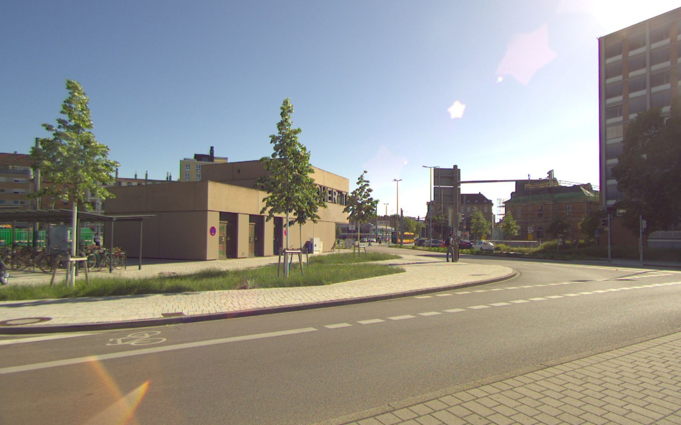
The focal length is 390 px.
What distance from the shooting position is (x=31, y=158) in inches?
431

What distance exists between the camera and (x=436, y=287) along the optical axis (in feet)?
36.9

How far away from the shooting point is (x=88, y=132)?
11080mm

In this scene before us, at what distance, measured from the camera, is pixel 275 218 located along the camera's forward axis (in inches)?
1205

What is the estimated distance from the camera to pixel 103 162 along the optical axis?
448 inches

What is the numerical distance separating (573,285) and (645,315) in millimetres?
4556

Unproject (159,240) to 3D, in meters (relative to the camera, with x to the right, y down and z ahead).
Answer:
(-11.33, 1.72, 24.36)

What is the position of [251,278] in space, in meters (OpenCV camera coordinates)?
(-2.68, 1.92, 11.75)

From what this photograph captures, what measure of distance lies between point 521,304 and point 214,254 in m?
19.1

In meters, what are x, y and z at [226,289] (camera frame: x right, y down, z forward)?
(-3.04, 1.98, 10.42)

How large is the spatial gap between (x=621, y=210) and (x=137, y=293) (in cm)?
4774

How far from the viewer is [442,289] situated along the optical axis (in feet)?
35.8

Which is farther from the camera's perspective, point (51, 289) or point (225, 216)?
point (225, 216)

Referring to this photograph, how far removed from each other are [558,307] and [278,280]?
7461mm

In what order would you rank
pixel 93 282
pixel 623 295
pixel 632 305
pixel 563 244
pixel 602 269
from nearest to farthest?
pixel 632 305
pixel 623 295
pixel 93 282
pixel 602 269
pixel 563 244

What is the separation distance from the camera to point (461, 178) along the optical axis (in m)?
26.6

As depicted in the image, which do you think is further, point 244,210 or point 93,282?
point 244,210

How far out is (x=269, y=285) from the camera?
37.9 feet

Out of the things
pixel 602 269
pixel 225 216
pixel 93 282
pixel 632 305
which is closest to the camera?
pixel 632 305

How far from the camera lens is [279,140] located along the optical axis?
543 inches

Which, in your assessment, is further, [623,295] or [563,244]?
[563,244]

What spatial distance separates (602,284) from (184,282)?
12556 millimetres

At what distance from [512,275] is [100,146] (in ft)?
47.7
